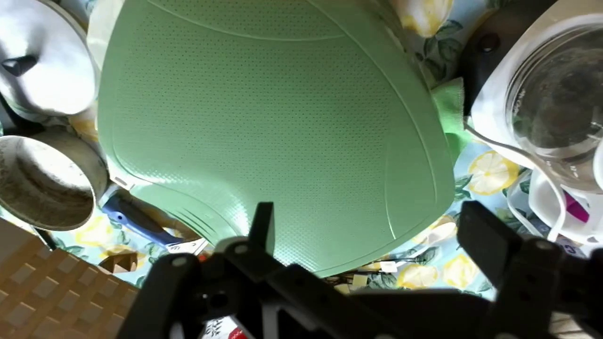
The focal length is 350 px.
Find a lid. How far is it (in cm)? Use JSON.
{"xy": [556, 93], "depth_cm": 36.7}
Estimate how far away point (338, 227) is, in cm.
27.6
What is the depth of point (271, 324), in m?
0.098
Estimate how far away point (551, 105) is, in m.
0.369
